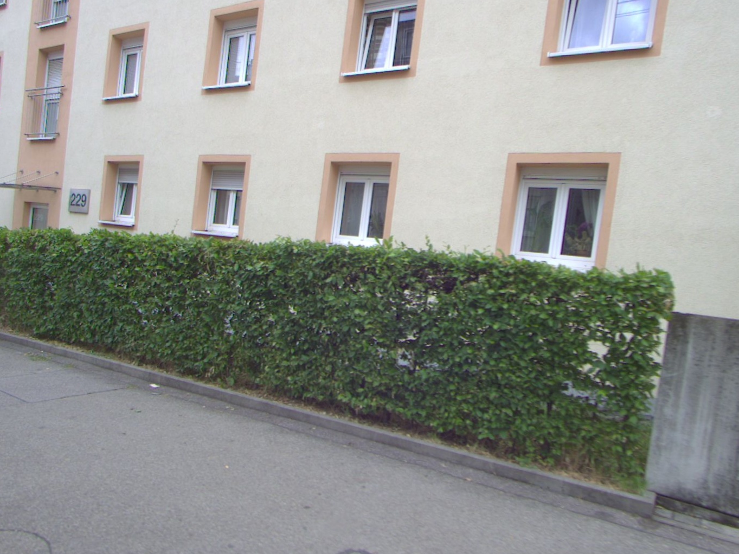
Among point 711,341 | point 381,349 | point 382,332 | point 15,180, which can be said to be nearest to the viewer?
point 711,341

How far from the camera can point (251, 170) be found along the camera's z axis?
31.2 feet

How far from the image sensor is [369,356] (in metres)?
4.77

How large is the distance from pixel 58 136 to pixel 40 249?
6.20 metres

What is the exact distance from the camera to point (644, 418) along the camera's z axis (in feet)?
12.0

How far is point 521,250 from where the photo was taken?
7.17 m

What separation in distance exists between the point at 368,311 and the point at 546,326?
1.57 m

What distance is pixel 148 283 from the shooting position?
21.4ft

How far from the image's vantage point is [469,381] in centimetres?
433

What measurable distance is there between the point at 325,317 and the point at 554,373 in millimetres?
2179

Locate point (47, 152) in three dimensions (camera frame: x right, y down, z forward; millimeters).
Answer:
(-7652, -2833, 13097)

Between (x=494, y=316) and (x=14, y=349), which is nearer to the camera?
(x=494, y=316)

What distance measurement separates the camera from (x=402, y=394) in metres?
4.72

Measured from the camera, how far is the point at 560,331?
395cm

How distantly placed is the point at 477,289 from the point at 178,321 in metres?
3.87

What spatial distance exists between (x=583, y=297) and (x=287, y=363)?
9.53 feet

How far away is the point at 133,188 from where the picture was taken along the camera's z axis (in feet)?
38.4

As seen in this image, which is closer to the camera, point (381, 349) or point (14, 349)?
point (381, 349)

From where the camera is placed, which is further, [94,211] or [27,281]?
[94,211]

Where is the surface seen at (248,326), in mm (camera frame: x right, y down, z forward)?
(-1267, 504, 5599)

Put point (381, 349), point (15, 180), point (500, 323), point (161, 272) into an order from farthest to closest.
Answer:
point (15, 180) > point (161, 272) > point (381, 349) > point (500, 323)

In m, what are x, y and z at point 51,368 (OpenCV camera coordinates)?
(-3.99, 1.11, 6.76)

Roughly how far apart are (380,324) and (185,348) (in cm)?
264
